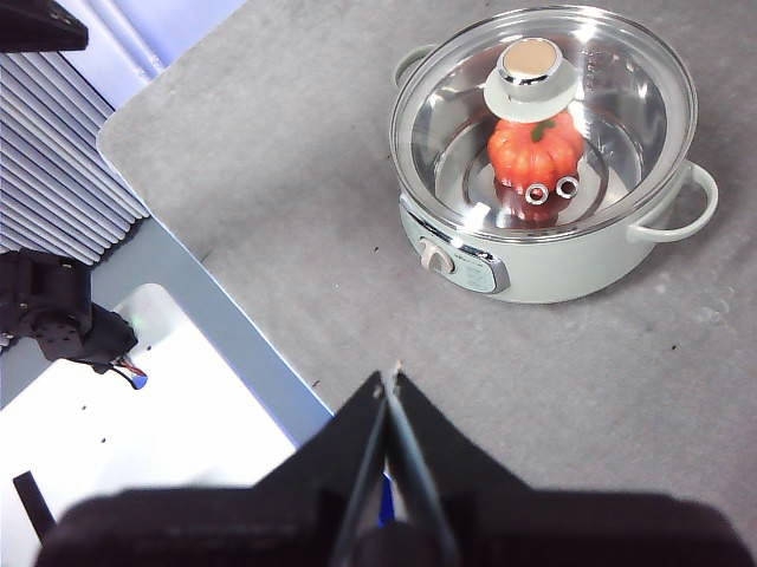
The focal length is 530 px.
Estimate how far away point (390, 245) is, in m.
0.582
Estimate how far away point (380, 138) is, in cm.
65.0
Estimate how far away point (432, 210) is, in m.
0.432
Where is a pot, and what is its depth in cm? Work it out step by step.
Position in the image: (556, 253)
Endpoints: (399, 187), (696, 121)
Span in the image = √((696 − 399)² + (187 − 121)²) = 304 px
True span ≈ 22.8 cm
Distance = focal length × true span ÷ span in the image = 530 × 22.8 ÷ 304 = 39.8 cm
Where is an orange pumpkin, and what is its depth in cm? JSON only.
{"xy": [537, 152], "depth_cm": 46.3}
